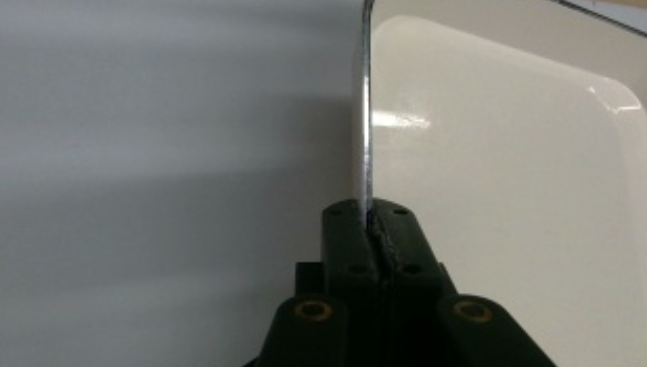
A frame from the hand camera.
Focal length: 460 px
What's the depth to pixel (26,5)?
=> 14.4 centimeters
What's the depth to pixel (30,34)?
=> 14.2 centimeters
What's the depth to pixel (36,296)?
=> 12.4 centimeters
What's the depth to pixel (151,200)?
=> 14.1 centimeters
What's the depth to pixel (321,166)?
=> 17.2 centimeters
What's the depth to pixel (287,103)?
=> 17.0 centimeters
